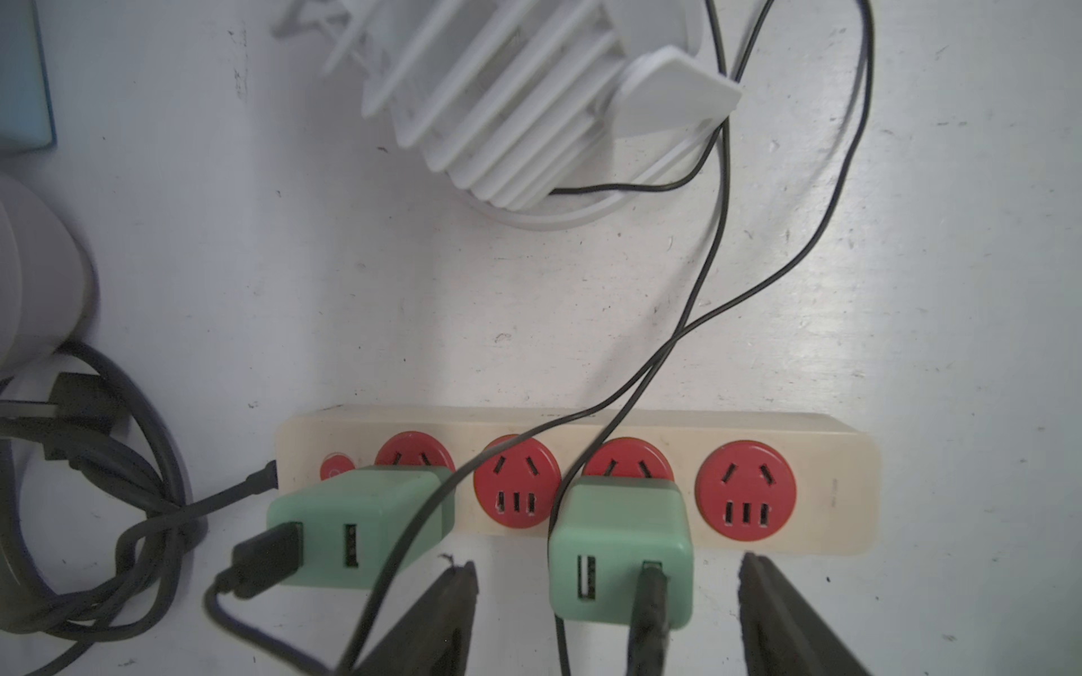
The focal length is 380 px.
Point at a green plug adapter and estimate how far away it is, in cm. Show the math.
Location: (621, 526)
Edge pixels: (548, 549), (693, 554)
Apparent span = √((693 − 548)² + (554 − 549)²) = 145 px
Physical span ≈ 3.9 cm
Distance = focal length × physical span / apparent span = 380 × 3.9 / 145 = 10.2 cm
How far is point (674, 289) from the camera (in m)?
0.17
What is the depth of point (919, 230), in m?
0.15
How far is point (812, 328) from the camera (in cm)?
16.3
